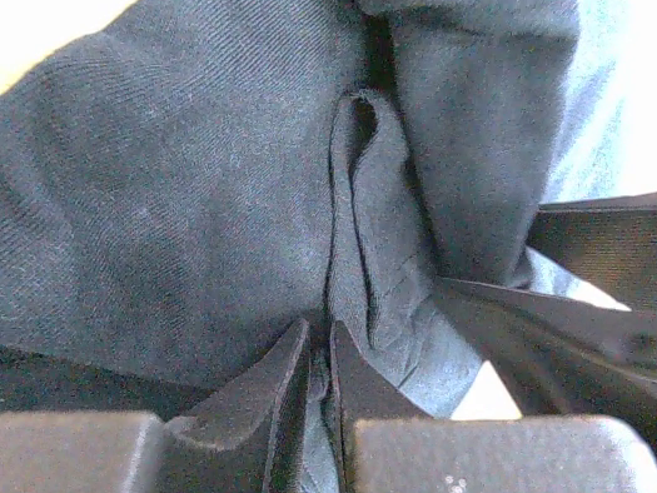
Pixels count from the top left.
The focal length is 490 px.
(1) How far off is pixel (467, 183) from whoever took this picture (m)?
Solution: Maybe 0.142 meters.
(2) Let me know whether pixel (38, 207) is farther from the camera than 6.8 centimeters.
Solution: yes
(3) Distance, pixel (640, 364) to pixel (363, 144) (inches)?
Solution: Straight line: 3.4 inches.
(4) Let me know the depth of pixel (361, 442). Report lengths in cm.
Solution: Roughly 3.7 centimeters from the viewpoint.
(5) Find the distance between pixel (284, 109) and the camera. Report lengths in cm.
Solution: I'd say 11.6 centimeters.
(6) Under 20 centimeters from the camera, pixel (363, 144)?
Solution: yes
